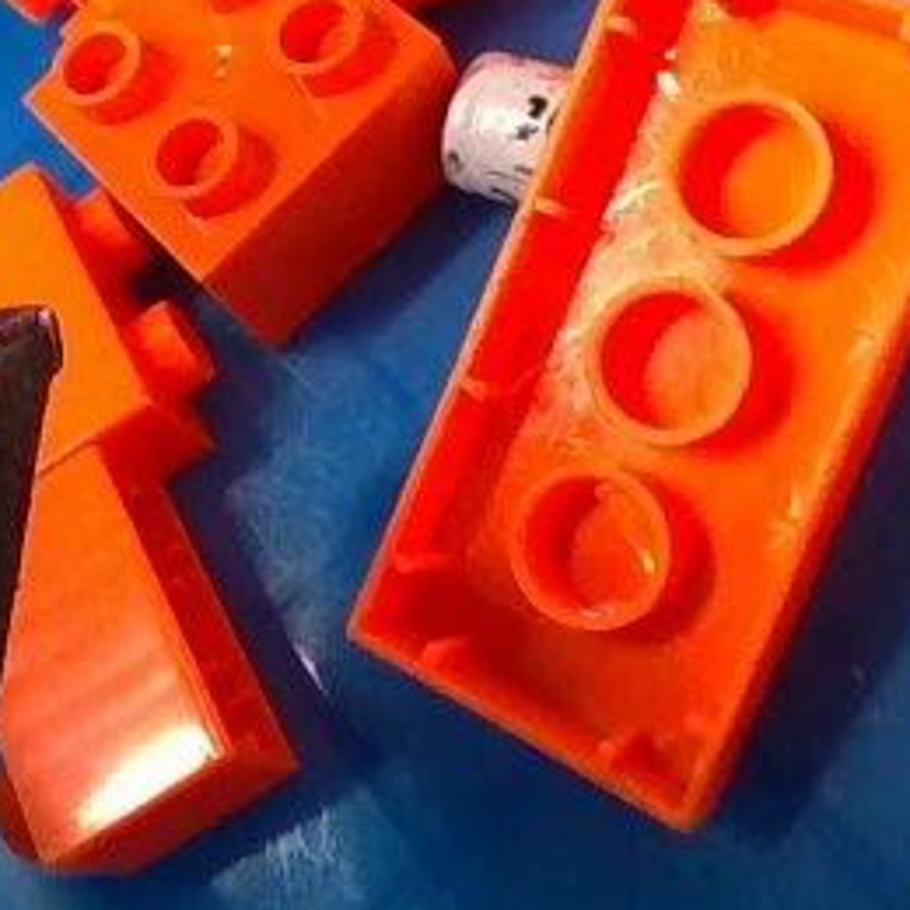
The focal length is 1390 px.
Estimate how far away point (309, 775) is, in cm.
12.5
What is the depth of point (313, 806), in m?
0.12
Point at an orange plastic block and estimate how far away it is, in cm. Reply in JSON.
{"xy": [743, 218], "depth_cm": 11.4}
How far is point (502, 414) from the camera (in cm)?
11.7
